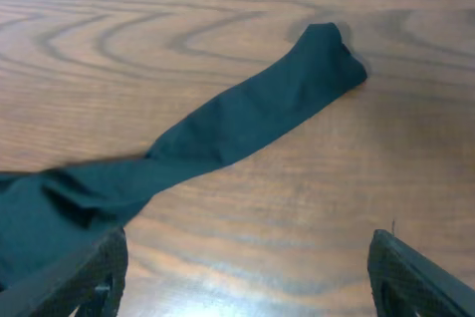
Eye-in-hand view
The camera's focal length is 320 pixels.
Is the gap between the fingertips and the black cloth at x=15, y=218 smaller than 20 centimetres? Write 1 for yes and 0 for no. 0
